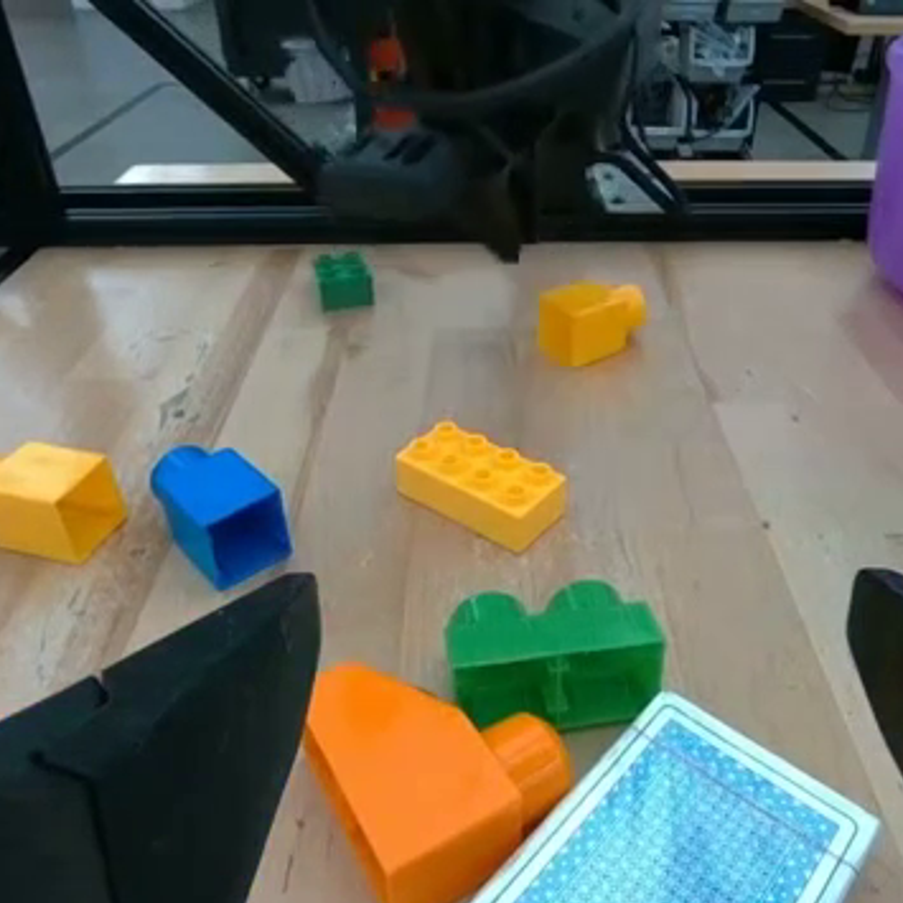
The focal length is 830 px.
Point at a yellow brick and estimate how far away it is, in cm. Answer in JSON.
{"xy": [466, 479], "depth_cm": 32.2}
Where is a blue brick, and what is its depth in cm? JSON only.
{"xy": [220, 497], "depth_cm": 29.3}
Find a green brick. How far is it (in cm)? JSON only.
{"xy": [563, 662], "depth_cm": 23.9}
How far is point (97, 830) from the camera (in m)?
0.059
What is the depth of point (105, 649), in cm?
27.8
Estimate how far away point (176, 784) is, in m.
0.070
